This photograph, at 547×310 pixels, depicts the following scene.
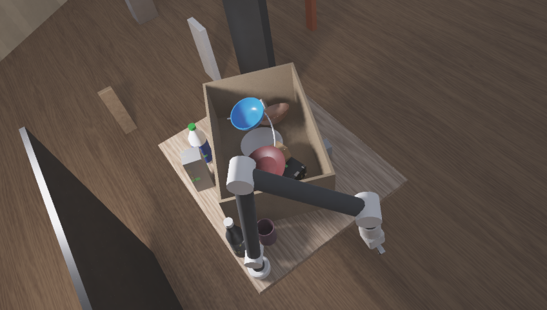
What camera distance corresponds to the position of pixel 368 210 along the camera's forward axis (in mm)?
824

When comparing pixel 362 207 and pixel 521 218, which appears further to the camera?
pixel 521 218

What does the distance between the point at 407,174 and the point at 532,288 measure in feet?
2.826

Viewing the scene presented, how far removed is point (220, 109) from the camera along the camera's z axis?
169.8 centimetres

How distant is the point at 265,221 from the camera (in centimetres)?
132.3

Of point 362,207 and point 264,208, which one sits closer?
point 362,207

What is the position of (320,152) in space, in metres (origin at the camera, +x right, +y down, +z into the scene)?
(0.175, -0.008, 1.353)

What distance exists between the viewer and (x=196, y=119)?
112.06 inches

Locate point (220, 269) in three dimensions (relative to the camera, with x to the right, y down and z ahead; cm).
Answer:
(-30.2, 65.9, 211.3)

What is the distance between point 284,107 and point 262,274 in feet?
2.506

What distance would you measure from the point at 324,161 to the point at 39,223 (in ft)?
6.961

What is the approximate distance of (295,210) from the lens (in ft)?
4.467

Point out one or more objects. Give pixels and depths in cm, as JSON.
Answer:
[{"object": "mug", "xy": [265, 230], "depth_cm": 137.1}, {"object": "box", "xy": [197, 168], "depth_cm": 139.7}, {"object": "bottle", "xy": [200, 141], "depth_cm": 146.8}]

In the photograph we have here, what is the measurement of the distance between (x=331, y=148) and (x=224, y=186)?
1.527ft

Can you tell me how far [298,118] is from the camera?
167.9cm

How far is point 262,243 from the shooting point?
133.4 centimetres

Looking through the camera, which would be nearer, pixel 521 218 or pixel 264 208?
pixel 264 208

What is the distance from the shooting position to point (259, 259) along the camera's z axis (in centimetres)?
116.3
